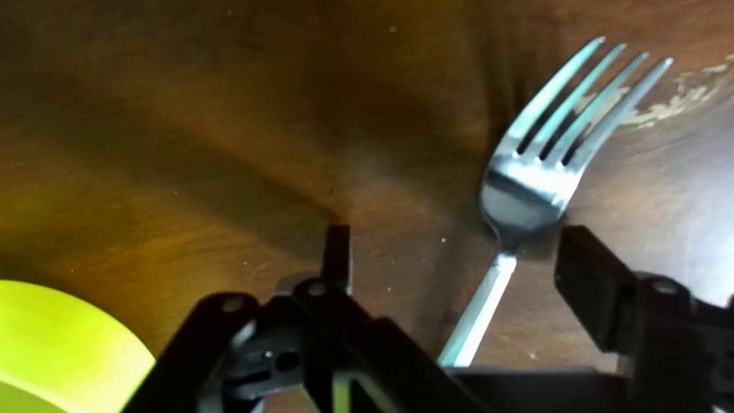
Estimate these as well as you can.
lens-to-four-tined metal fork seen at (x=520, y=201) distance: 15.2 centimetres
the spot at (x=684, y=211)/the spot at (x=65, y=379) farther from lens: the spot at (x=684, y=211)
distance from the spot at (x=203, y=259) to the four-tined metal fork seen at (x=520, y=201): 9.9 centimetres
